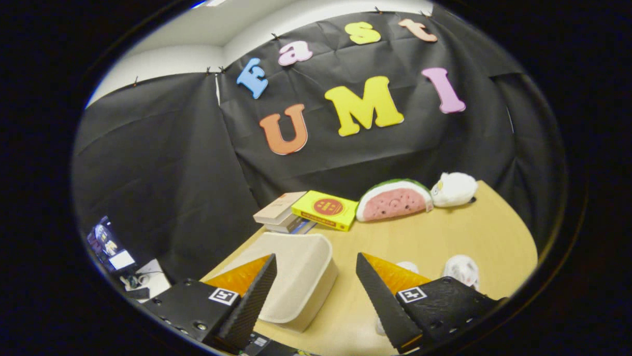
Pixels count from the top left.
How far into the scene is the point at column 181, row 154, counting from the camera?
803 millimetres.
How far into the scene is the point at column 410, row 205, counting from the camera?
526 millimetres.
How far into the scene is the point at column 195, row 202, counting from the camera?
844 millimetres.
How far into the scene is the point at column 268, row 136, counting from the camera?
1020 millimetres.
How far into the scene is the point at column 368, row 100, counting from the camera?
739 millimetres.
